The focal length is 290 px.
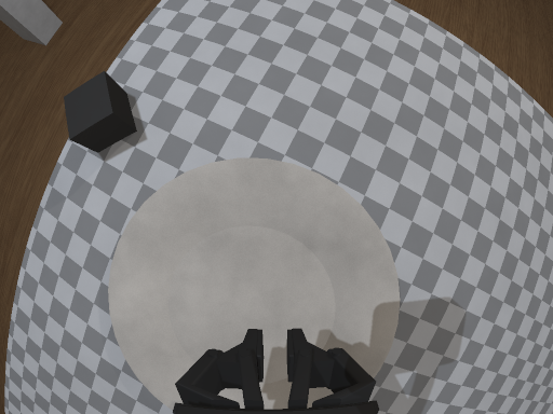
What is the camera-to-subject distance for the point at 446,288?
209 millimetres

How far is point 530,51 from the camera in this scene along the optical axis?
0.94 meters

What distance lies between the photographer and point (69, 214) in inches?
8.24

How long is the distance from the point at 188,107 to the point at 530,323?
1.344ft

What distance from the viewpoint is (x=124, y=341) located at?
0.19 metres

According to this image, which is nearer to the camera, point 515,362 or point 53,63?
point 515,362

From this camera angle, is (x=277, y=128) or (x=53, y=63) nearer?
(x=277, y=128)

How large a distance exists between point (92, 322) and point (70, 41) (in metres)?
1.34

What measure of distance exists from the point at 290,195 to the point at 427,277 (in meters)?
0.13

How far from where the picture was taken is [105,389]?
7.74 inches

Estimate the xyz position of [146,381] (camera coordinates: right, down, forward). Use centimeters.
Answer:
(-10.5, 14.0, 18.4)

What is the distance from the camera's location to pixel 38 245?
0.21m

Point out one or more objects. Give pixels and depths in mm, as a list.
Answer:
- plate [250,274]: 204 mm
- cube [98,113]: 174 mm

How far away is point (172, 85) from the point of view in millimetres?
220

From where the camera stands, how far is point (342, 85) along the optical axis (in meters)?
0.22

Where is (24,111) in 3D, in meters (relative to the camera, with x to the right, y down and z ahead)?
(-1.123, -0.426, 0.874)

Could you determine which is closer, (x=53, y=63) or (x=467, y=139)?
(x=467, y=139)

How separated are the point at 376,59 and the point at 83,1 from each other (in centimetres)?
153.3
